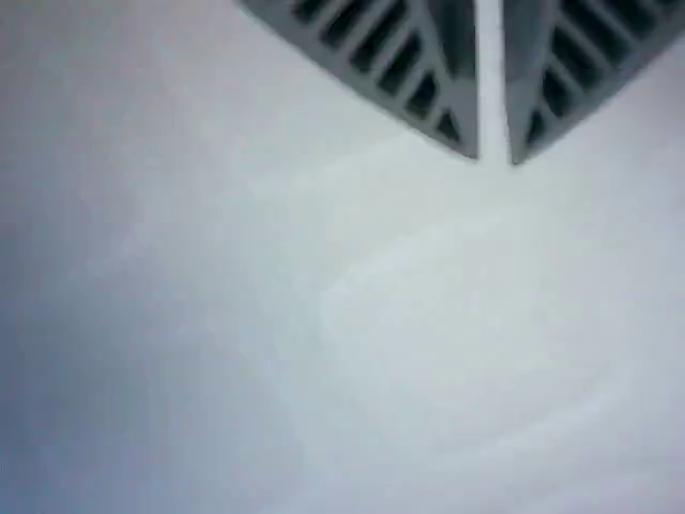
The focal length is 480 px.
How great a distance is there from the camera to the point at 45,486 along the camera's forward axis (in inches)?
6.38

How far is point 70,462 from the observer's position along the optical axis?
6.52 inches

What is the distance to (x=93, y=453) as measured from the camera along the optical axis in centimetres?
16.7

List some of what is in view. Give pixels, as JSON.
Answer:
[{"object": "white sheet", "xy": [320, 344]}]

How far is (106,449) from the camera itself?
6.57 inches
